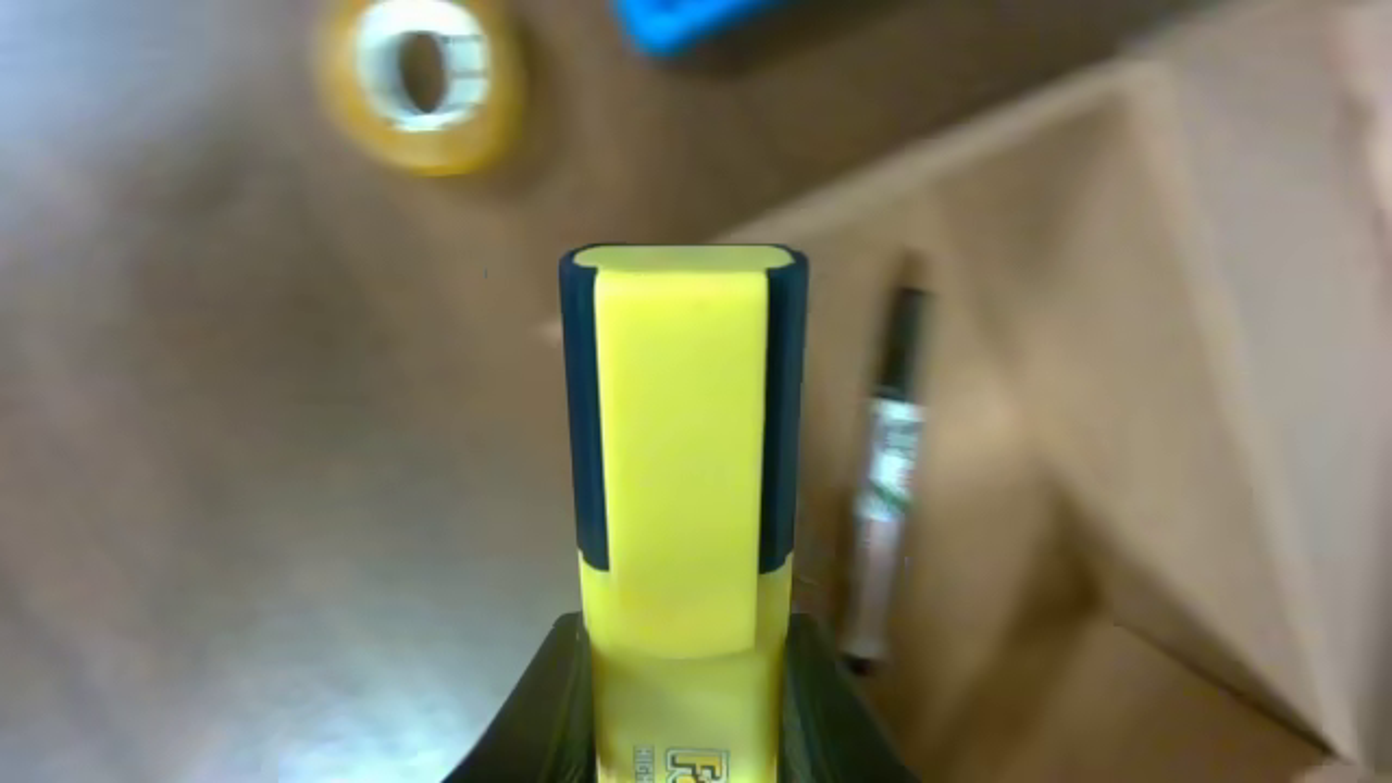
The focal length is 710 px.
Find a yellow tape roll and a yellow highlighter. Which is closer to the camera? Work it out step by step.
Yellow tape roll: pixel (442, 133), depth ≈ 21.0 cm
Yellow highlighter: pixel (684, 316), depth ≈ 6.7 cm
Depths: 6.7 < 21.0
Closer to the camera: yellow highlighter
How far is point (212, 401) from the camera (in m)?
0.228
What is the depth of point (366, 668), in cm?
24.7
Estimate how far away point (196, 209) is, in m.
0.220
